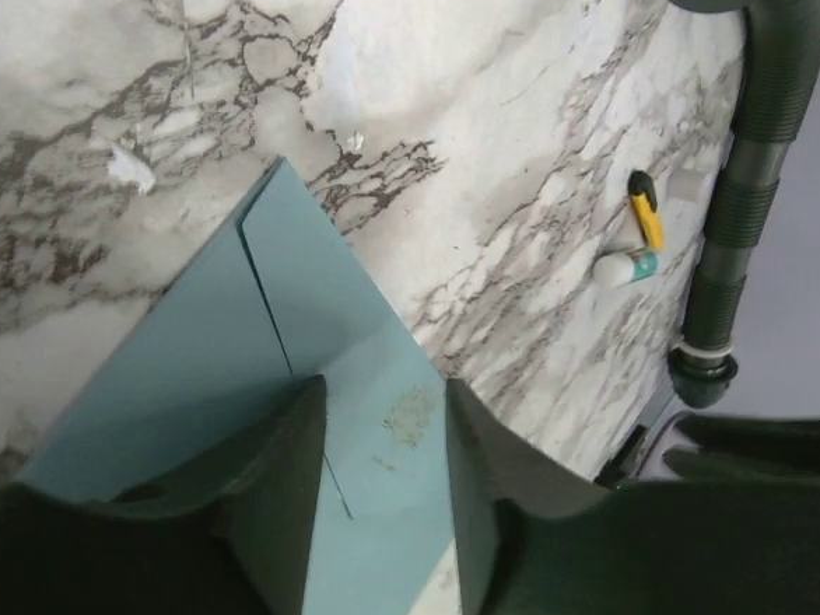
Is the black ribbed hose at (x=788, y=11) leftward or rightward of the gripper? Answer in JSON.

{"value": "right"}

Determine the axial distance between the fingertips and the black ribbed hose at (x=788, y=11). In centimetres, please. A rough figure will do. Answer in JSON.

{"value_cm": 27}

